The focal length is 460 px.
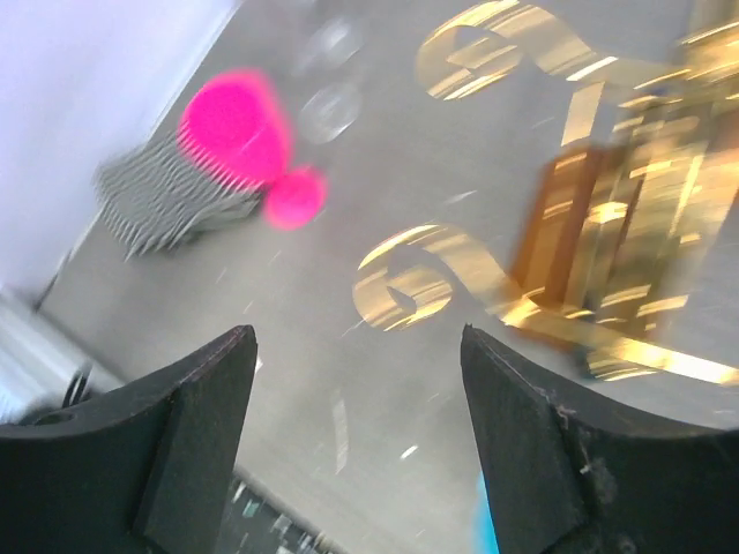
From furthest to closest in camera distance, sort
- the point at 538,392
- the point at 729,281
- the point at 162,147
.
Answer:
the point at 162,147 → the point at 729,281 → the point at 538,392

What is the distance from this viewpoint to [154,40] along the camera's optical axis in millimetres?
630

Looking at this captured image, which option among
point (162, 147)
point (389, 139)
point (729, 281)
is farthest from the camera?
point (162, 147)

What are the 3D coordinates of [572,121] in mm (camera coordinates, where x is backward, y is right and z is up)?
(-487, 226, 174)

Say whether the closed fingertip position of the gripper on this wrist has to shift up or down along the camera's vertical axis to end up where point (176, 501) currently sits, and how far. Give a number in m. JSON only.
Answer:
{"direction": "down", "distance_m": 0.025}

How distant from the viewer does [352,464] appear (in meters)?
0.450

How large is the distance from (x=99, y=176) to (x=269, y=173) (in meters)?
0.314

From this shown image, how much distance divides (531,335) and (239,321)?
0.316m

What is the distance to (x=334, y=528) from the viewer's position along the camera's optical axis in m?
0.438

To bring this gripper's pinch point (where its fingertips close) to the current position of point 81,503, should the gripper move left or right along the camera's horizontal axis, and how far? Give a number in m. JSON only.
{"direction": "left", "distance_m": 0.036}

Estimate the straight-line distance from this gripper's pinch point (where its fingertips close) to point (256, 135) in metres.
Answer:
0.284

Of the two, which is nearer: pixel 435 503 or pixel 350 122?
pixel 435 503

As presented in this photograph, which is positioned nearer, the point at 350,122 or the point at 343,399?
the point at 343,399

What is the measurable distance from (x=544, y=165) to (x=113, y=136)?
1.916 ft

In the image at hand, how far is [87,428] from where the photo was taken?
0.064 m

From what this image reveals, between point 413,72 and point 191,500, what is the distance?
0.557 metres

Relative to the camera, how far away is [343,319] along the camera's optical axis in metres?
0.491

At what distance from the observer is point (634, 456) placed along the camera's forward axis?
0.182ft

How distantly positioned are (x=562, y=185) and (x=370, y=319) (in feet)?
0.792

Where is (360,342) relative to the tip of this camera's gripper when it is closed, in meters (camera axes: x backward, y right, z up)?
(-0.330, 0.000, -0.045)

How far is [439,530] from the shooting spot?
41.6cm

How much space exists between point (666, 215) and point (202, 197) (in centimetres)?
50.5

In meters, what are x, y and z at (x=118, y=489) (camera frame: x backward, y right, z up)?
(-0.068, -0.037, -0.031)

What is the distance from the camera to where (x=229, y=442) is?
12.2 centimetres

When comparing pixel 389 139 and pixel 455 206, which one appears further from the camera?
pixel 389 139

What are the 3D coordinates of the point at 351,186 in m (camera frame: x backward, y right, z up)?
(-0.531, -0.014, 0.112)

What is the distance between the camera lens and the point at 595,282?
1.383 feet
